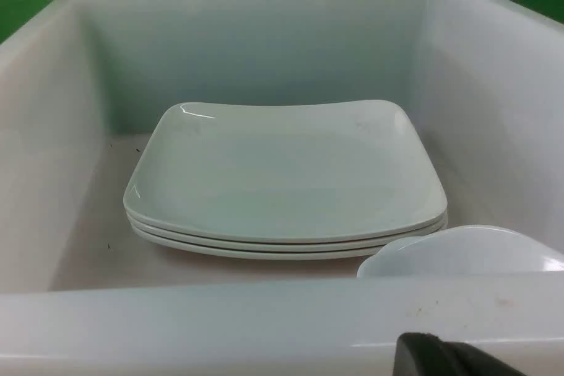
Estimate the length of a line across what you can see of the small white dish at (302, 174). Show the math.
Actual size: about 23.5 cm
Edge pixels: (133, 174), (434, 170)
Apparent size = sqrt((434 - 133)^2 + (174 - 170)^2) = 301 px
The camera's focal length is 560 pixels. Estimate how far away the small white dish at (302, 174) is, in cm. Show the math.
Distance from the camera = focal length * actual size / apparent size = 560 * 23.5 / 301 = 43.7 cm
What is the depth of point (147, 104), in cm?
59.7
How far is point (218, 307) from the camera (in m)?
0.151
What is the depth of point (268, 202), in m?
0.431
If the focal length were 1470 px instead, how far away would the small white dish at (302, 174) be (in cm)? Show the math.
Distance from the camera = focal length * actual size / apparent size = 1470 * 23.5 / 301 = 114.8 cm
